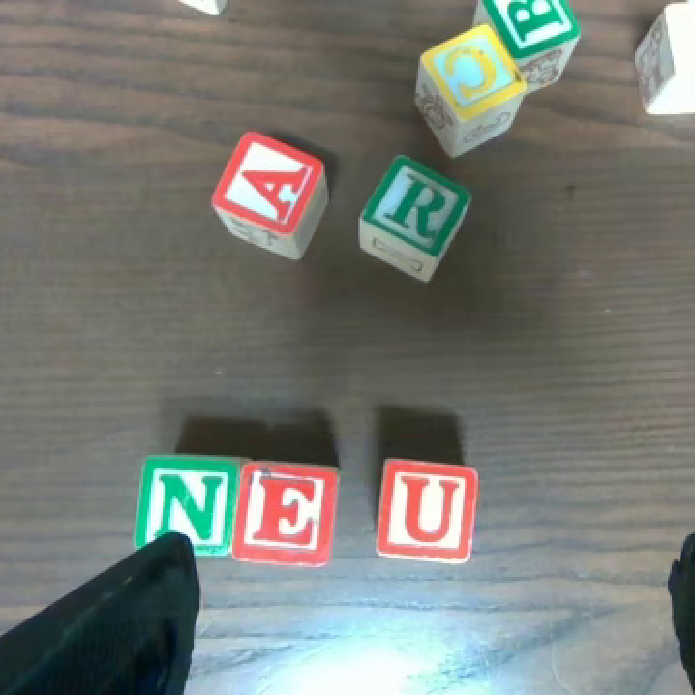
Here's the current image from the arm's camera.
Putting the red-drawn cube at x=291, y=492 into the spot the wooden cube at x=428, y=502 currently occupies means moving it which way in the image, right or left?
right
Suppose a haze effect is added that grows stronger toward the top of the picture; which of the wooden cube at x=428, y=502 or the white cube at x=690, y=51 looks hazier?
the white cube
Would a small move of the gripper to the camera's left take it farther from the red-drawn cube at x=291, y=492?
no
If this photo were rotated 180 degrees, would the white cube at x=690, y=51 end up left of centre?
yes
